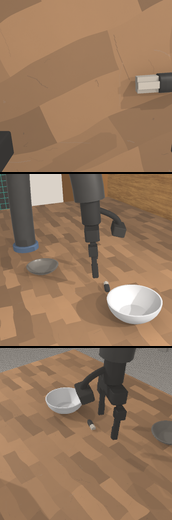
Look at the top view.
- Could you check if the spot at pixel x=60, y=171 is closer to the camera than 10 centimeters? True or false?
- false
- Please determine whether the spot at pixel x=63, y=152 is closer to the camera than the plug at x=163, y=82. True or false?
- false
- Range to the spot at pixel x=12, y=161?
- ~15.2 centimeters
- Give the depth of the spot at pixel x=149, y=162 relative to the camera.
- ~14.6 centimeters
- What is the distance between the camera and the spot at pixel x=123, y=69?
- ~13.0 centimeters
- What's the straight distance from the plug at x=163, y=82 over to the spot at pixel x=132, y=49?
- ~3.2 centimeters
